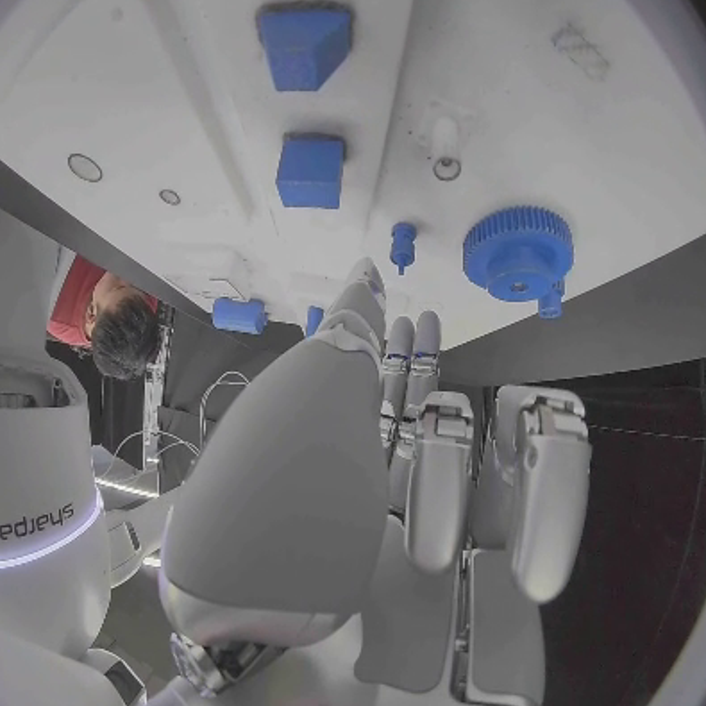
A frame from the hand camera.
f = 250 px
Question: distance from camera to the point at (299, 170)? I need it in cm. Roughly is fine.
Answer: I'd estimate 7cm.

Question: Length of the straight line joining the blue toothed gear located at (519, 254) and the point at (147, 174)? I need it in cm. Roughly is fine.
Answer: About 18cm, straight-line.

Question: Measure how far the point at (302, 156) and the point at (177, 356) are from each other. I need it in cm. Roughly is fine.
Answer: My estimate is 131cm.

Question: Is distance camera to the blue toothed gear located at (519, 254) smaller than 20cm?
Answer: yes

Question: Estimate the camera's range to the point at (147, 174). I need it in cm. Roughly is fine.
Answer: Approximately 8cm.

